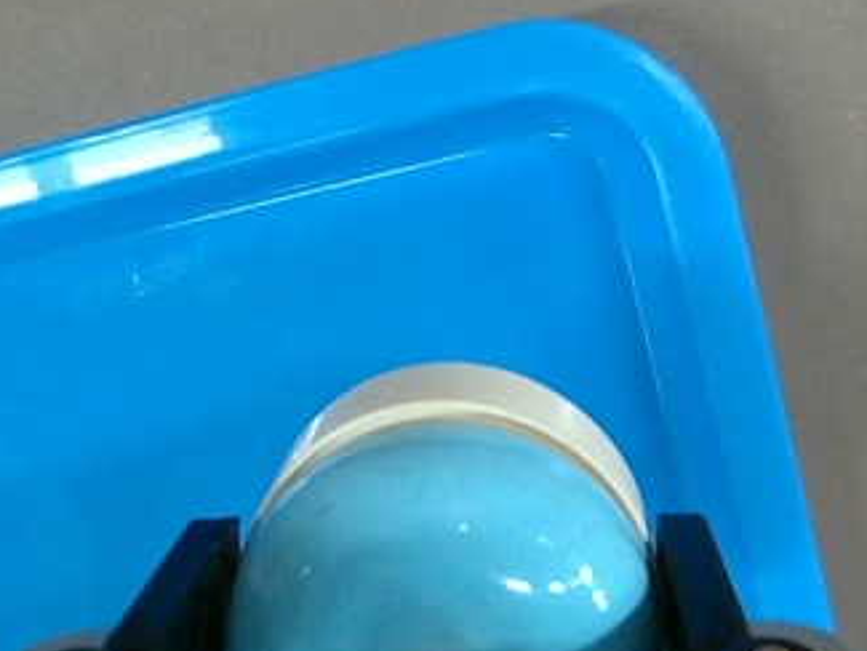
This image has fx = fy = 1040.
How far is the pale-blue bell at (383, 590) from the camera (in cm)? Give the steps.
True span ≈ 5.5 cm
Endpoints: (233, 590), (654, 590)
Span in the image = 654 − 233 = 421 px
Distance from the camera = focal length × true span / span in the image = 1040 × 5.5 / 421 = 13.6 cm
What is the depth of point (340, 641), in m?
0.124
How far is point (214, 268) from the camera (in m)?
0.242
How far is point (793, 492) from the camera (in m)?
0.206
